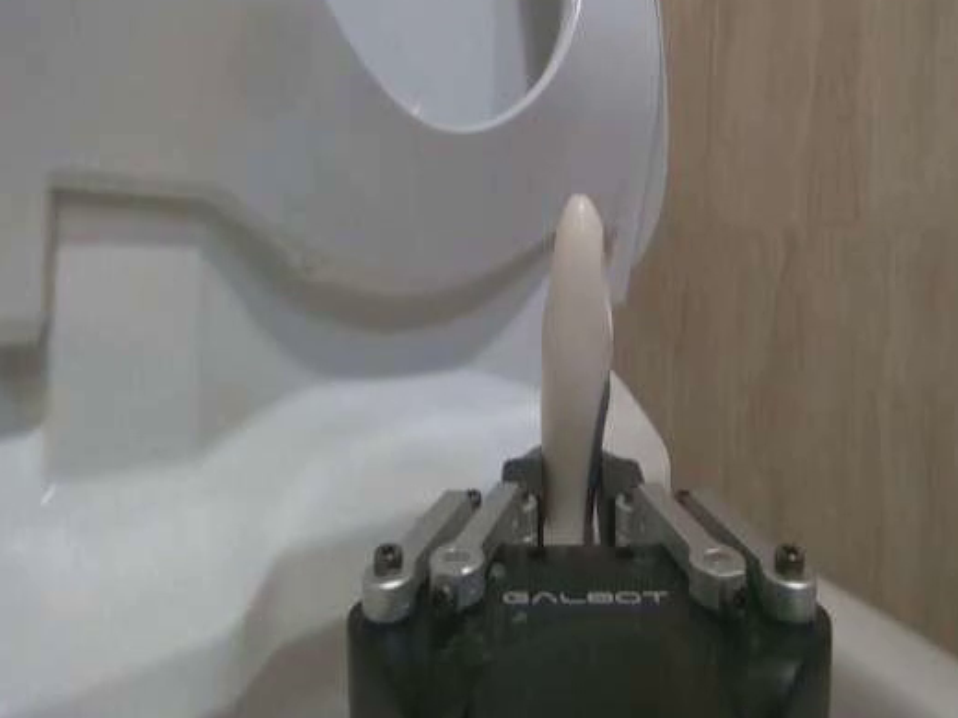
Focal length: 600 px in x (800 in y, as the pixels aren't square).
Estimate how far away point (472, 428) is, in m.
0.342
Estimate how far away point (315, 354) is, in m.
0.305
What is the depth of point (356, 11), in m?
0.368
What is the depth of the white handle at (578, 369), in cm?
19.4
